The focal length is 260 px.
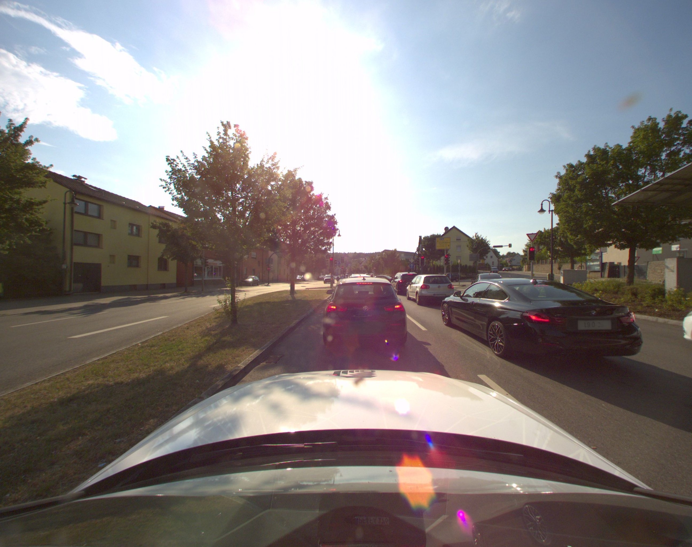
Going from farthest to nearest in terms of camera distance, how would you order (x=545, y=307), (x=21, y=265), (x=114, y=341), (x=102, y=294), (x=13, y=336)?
(x=102, y=294) → (x=21, y=265) → (x=13, y=336) → (x=114, y=341) → (x=545, y=307)

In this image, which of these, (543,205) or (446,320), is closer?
(446,320)

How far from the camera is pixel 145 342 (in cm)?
550

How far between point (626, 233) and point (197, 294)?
27.6 meters

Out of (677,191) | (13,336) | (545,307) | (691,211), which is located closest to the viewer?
(545,307)

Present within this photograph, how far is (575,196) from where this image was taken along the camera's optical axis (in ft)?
43.1

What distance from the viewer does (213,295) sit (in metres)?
20.8

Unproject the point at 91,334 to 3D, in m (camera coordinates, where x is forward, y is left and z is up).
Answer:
(6.85, 6.87, -1.63)

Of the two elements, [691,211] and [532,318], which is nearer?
[532,318]

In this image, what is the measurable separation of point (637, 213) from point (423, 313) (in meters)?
12.9

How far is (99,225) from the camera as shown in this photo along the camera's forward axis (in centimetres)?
1955

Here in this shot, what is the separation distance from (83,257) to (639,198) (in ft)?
103

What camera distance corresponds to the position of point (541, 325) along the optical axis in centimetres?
393

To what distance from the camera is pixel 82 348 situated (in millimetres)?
5432

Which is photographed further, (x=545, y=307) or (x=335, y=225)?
(x=335, y=225)

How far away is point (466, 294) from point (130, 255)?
88.9 ft

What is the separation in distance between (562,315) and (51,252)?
2616 cm

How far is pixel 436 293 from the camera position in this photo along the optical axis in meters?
11.8

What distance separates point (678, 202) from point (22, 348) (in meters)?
20.8

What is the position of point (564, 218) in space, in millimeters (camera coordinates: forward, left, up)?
(13949, -11502, 2845)

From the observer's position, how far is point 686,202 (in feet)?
33.6

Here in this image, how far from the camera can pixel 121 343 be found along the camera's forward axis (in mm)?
5749

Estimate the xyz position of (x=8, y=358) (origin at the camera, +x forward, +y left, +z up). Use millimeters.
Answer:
(4856, 6412, -1605)
